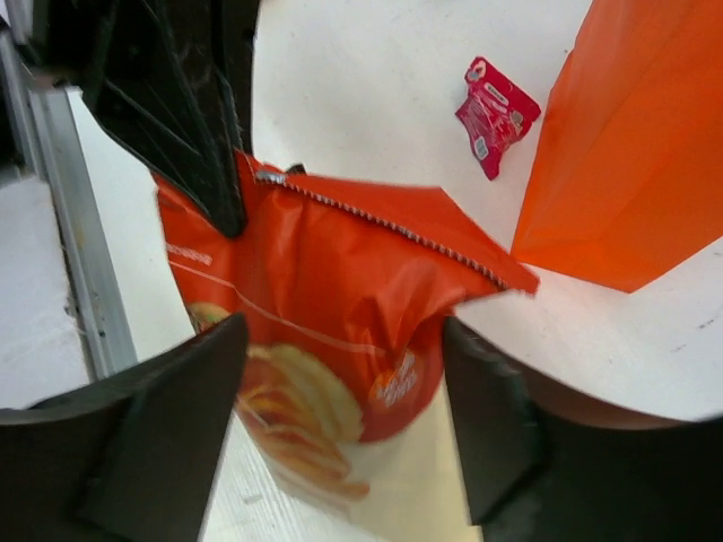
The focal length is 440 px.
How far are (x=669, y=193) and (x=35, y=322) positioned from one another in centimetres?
51.7

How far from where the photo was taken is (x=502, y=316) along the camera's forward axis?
1.282 ft

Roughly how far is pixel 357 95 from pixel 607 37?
0.273 m

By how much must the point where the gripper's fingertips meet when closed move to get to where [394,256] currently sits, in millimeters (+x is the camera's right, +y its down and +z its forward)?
(17, -24, 1)

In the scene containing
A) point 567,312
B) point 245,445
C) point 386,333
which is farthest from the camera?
point 567,312

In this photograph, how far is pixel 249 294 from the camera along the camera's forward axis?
18.3 cm

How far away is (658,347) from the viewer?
1.233 ft

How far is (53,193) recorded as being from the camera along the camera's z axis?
46.3 centimetres

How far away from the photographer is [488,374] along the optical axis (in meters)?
0.097

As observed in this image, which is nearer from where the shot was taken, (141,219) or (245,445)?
(245,445)

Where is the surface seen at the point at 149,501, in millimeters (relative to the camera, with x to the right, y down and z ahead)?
(-41, 43, 84)

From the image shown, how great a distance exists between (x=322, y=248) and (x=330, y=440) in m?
0.083

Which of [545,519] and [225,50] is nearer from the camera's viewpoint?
[545,519]

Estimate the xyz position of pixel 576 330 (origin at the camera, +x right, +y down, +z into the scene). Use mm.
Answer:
(187, 46, 384)

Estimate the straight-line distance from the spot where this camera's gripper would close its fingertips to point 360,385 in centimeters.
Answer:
2.4

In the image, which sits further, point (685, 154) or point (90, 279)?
point (90, 279)

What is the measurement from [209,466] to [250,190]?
0.369 feet

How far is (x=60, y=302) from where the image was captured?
0.412 m

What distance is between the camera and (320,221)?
15.9cm

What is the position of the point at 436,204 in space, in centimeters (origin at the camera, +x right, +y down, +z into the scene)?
(2.9, -2.8, 17.0)

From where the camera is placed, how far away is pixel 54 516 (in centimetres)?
6.2

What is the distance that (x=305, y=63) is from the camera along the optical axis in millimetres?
500

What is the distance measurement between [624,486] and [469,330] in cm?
7.7

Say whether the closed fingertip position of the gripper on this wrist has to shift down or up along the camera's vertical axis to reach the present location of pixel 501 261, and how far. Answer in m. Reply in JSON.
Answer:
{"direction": "up", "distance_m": 0.022}

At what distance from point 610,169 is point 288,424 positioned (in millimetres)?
230

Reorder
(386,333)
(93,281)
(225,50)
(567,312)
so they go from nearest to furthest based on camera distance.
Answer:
(386,333) < (225,50) < (567,312) < (93,281)

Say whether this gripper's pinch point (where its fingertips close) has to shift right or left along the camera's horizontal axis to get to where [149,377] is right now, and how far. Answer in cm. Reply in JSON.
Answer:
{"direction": "left", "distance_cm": 3.7}
